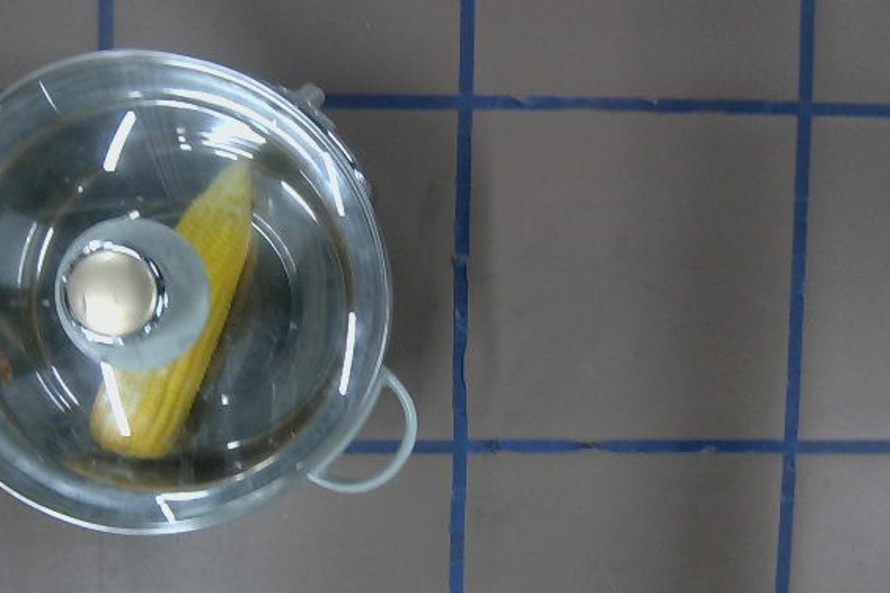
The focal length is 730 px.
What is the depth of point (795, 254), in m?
0.506
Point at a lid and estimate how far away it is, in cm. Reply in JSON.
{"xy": [145, 270], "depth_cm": 30.8}
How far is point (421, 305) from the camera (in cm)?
49.9
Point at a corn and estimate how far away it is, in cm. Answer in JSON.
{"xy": [142, 411], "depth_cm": 41.1}
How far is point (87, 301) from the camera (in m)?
0.305
